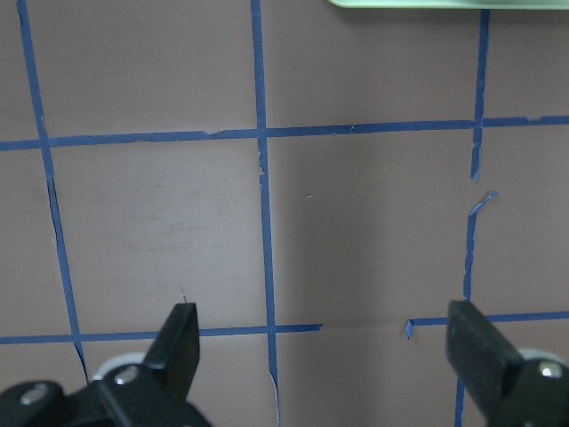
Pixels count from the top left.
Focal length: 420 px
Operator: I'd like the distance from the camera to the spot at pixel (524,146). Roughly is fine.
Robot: 18 inches
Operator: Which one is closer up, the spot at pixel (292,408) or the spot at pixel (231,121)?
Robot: the spot at pixel (231,121)
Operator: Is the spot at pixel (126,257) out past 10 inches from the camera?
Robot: yes
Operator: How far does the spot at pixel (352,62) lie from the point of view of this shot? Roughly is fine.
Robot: 17 inches
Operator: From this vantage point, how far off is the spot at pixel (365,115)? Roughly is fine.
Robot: 18 inches
